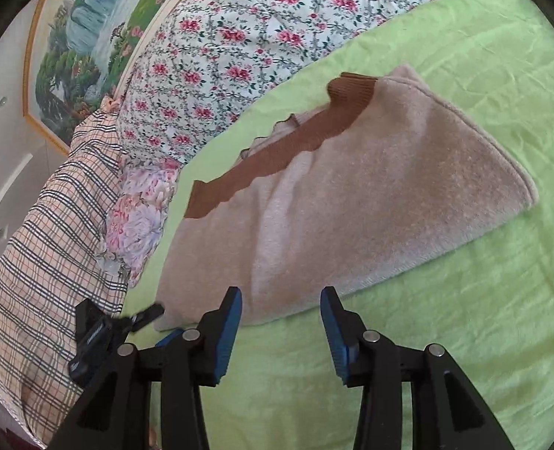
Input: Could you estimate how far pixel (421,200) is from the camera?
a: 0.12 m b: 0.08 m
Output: a
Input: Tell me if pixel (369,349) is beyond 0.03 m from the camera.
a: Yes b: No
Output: a
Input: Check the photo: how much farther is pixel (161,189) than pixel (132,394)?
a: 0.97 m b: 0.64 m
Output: b
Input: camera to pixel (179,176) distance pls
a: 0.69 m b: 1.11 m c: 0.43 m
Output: a
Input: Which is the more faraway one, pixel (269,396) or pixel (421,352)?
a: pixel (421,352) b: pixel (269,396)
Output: b
